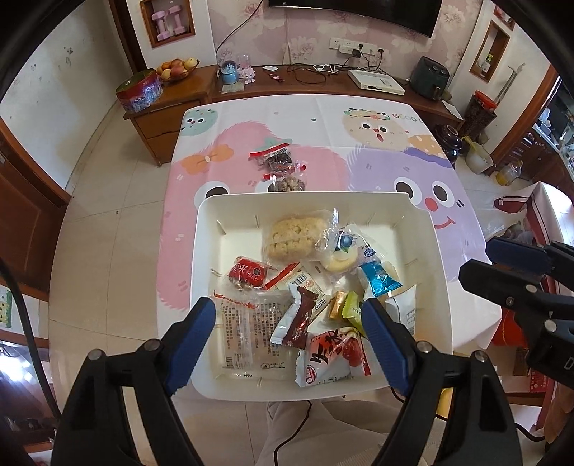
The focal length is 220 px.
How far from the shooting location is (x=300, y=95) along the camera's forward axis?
48.4 centimetres

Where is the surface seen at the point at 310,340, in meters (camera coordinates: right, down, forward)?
(0.031, 0.118, 0.250)

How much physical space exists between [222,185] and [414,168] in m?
0.394

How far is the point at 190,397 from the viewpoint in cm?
75.1

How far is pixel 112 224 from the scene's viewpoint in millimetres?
1065

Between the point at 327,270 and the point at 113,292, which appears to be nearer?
the point at 327,270

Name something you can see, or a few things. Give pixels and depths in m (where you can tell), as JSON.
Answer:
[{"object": "clear wrapper", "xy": [248, 333]}, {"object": "white tray", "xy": [201, 251], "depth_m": 0.255}, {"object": "green packet", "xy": [353, 306], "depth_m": 0.261}]

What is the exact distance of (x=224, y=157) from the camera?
0.398 m

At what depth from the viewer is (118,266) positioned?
96.8cm

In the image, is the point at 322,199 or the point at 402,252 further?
the point at 402,252

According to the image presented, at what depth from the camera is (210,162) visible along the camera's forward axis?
39.4cm

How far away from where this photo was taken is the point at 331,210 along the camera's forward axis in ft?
0.952

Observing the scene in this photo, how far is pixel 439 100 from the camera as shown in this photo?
1078mm

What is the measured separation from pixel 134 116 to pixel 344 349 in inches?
50.62

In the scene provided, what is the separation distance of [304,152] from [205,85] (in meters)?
0.853

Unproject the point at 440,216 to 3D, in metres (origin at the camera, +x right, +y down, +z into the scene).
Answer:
(0.304, -0.052, 0.355)

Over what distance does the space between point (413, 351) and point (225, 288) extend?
0.238 m

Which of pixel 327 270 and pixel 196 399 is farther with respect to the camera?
pixel 196 399
